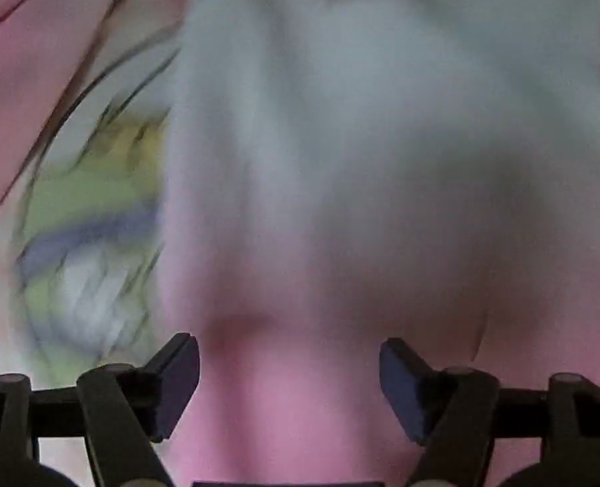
Query: What depth does the camera see point (149, 58) at in inches? Leave out the unit.
Result: 8.5
Query: How far is point (523, 404) from where the picture was taken in inches? Leave out the unit.
Result: 3.6
Query: How much farther off is point (53, 290) than point (450, 83) in inches? Leave out the unit.
Result: 1.7
Query: Any idea how far point (95, 170) is from point (523, 404) in inches? Leave out the unit.
Result: 7.9
Query: farther from camera: point (339, 231) or point (95, 170)?
Result: point (95, 170)
Query: Give me the depth of point (381, 217). In inches, please. Leave out the unit.
Result: 7.1
